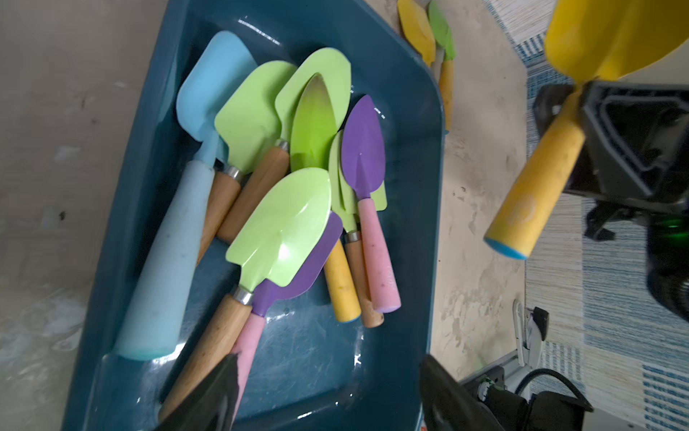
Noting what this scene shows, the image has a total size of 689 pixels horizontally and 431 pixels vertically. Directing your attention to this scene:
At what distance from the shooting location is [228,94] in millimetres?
162

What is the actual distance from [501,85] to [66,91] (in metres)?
0.674

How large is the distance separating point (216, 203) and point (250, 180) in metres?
0.028

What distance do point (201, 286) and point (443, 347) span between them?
37.8 centimetres

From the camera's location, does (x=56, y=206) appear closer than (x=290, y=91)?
Yes

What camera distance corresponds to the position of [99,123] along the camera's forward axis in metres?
0.137

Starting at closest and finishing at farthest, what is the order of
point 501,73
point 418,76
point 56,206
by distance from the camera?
point 56,206, point 418,76, point 501,73

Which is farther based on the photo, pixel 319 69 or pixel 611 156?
pixel 319 69

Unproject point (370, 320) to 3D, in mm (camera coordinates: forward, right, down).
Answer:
(237, 24, 94)

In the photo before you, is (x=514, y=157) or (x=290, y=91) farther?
(x=514, y=157)

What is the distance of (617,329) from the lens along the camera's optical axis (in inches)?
22.87

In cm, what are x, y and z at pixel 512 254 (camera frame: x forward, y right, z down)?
(15.1, 10.0, 2.2)

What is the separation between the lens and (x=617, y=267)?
1.918 ft

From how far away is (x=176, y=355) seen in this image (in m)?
0.167

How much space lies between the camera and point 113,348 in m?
0.104

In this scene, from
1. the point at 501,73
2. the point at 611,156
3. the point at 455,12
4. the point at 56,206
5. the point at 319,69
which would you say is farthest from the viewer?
the point at 501,73

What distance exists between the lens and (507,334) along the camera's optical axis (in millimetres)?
578

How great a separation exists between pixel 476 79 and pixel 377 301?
1.468 feet

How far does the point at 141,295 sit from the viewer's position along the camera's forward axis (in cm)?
11.1

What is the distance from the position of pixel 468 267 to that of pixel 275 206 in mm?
399

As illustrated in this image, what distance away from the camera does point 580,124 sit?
150 millimetres

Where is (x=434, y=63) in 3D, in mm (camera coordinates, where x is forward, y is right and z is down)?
(364, 133, -213)

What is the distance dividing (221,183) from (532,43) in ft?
2.845
